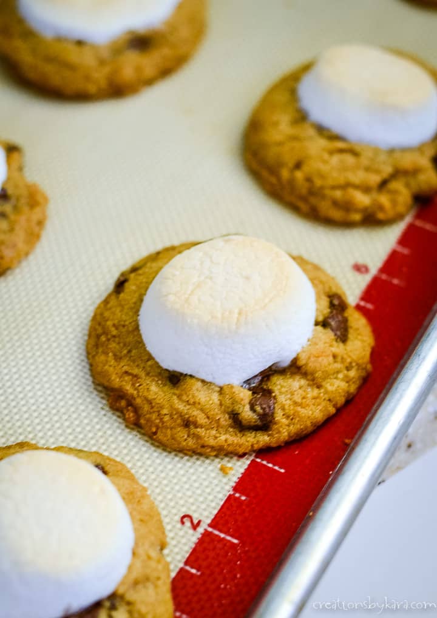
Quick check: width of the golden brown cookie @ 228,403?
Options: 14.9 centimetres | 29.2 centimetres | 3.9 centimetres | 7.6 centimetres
7.6 centimetres
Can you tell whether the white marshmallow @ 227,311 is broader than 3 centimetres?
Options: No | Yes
Yes
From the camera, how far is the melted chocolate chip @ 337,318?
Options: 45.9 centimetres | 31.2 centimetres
31.2 centimetres
